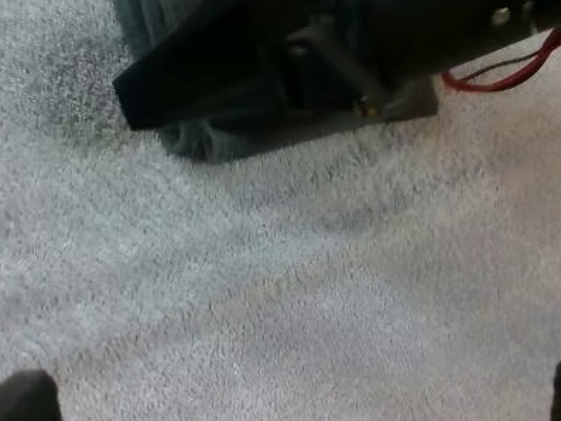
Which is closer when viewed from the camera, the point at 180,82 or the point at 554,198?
the point at 180,82

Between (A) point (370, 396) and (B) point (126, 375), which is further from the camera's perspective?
(A) point (370, 396)

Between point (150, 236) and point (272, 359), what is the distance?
7.5cm

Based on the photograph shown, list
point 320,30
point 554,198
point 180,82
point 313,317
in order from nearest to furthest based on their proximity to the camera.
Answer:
point 320,30 → point 180,82 → point 313,317 → point 554,198

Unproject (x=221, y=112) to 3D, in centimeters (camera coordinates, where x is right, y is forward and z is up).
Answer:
(-2.0, 29.0, 3.3)

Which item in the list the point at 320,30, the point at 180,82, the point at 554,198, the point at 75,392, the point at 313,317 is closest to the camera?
the point at 320,30

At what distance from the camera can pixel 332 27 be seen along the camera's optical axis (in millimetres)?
260

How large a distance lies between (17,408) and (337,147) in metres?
0.34

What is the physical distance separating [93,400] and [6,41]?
147mm

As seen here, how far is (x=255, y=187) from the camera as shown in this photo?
1.276 ft

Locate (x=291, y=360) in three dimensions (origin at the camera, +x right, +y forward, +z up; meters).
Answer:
(0.005, 0.375, -0.065)

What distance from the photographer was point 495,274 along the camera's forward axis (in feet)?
1.49

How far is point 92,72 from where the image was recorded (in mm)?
363

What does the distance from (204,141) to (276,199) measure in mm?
45

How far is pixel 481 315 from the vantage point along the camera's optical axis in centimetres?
44.0

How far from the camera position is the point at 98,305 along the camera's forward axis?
336mm

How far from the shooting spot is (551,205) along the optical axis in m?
0.49

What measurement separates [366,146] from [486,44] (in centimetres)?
16.5

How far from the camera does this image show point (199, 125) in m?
0.36

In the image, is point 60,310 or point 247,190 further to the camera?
point 247,190

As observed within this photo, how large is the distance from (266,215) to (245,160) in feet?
0.09

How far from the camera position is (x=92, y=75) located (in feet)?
1.19

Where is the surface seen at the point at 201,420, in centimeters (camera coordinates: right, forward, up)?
(-3.2, 34.6, -8.4)
